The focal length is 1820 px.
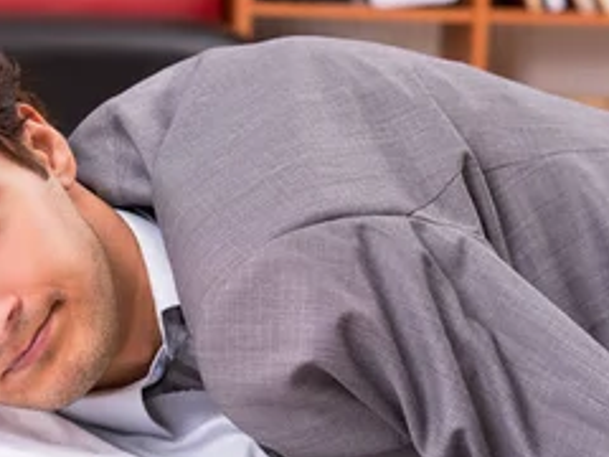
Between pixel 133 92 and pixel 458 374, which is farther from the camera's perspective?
pixel 133 92

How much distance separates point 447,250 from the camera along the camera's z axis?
116cm

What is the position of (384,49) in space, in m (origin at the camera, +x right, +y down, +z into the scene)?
(0.06, -0.14, 1.41)

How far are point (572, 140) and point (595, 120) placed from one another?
0.06 metres

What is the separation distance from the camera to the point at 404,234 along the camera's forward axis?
114 centimetres

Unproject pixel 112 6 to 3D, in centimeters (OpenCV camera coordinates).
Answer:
(-45, -52, 424)

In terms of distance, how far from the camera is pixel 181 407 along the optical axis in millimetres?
1333

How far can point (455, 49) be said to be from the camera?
447 centimetres

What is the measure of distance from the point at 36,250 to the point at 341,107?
0.23 m

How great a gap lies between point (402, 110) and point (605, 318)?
0.21 m

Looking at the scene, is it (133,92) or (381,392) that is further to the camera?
(133,92)

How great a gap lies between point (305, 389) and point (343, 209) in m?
0.12

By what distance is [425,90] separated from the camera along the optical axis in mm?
1341

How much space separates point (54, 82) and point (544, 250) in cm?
234

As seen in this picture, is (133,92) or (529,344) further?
(133,92)

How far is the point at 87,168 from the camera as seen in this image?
1.42 metres

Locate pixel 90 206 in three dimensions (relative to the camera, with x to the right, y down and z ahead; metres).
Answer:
(-0.16, -0.02, 1.33)

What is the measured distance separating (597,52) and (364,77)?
3.38 m

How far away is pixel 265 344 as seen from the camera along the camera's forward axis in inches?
44.3

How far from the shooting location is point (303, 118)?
124 centimetres

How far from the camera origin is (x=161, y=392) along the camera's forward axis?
132 centimetres
